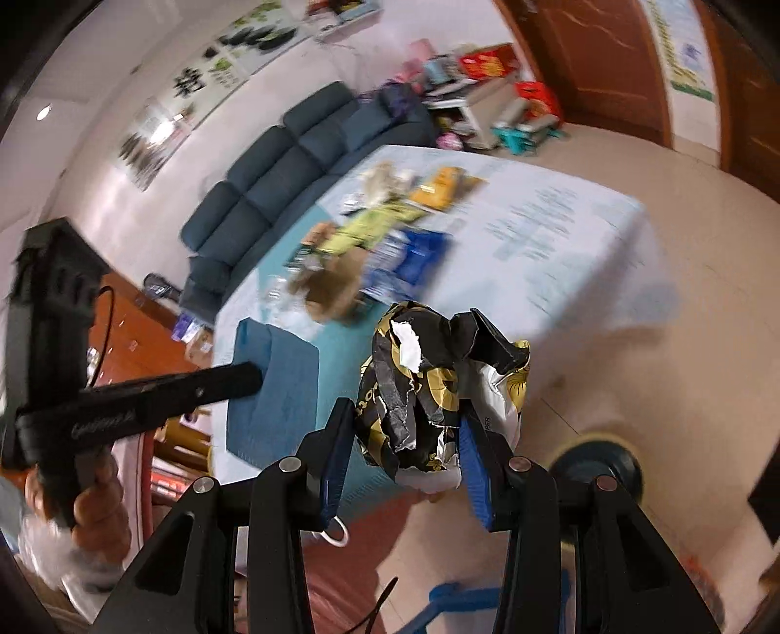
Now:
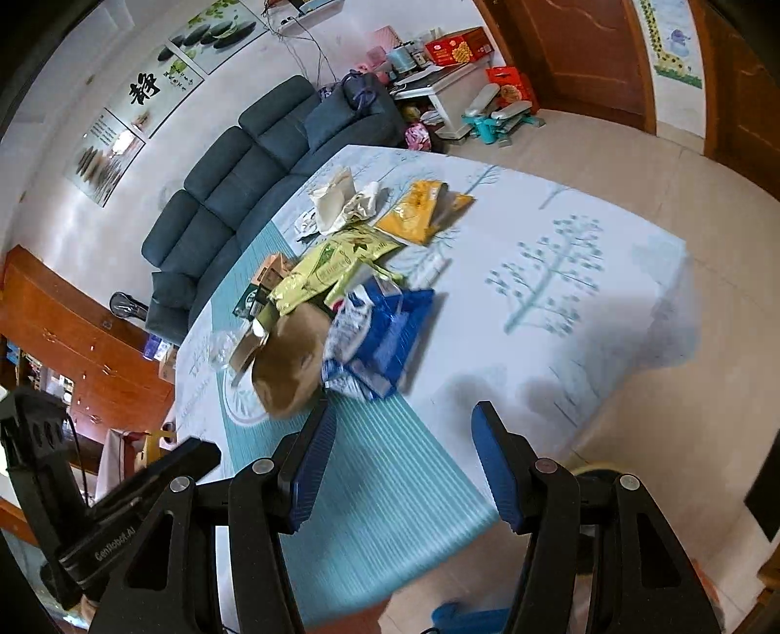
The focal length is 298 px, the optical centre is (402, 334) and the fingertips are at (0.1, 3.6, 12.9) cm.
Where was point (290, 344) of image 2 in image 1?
[337, 277]
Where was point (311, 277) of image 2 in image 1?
[358, 232]
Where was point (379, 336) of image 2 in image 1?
[407, 261]
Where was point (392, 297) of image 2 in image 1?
[420, 235]
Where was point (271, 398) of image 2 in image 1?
[320, 309]
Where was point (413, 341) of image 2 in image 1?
[433, 265]
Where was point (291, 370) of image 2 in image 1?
[335, 297]
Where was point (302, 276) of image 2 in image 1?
[349, 232]
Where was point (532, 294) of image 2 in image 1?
[521, 237]
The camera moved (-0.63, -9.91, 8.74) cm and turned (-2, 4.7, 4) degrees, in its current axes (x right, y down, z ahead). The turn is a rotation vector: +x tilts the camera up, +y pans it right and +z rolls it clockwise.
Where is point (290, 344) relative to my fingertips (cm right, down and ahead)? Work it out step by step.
Match in image 1: (337, 277)
Lens distortion: small
With the camera's turn undone = (337, 277) rotated by (2, -4.7, -4) degrees = (306, 270)
Shift in y = 270 - 344 = -74 px
Pixels from centre = 270 - 334 = -64 px
Depth = (focal length × move down - pixels from centre × move ahead) / shift = (298 × (-9.91) - (-64) × 8.74) / (-74) = (-2953.18 - (-559.36)) / (-74) = -2393.82 / (-74) = 32.3 cm
Right of the camera ≈ -12.8 cm
Down from the camera ≈ 1.1 cm
Offset = (right, down, depth) - fingertips = (-12.8, 1.1, 32.3) - (0.1, 3.6, 12.9) = (-12.9, -2.5, 19.4) cm
Between the fingers? no
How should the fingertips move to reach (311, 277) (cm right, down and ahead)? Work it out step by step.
Match in image 1: (358, 232)
Lens distortion: too large to triangulate
Depth by eye ≈ 32.0 cm
Right of the camera ≈ -10.3 cm
Down from the camera ≈ -6.4 cm
Offset = (right, down, depth) - fingertips = (-10.3, -6.4, 32.0) - (0.1, 3.6, 12.9) = (-10.4, -10.0, 19.1) cm
Between the fingers? no
